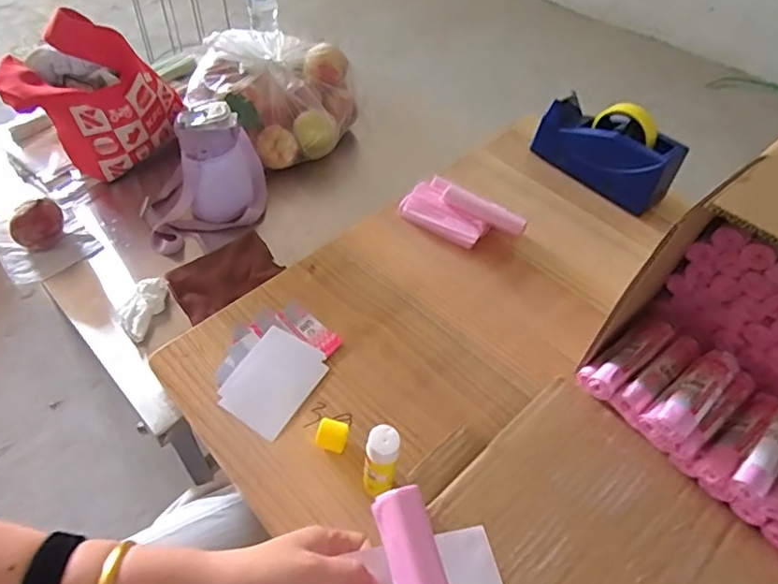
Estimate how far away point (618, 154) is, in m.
0.79
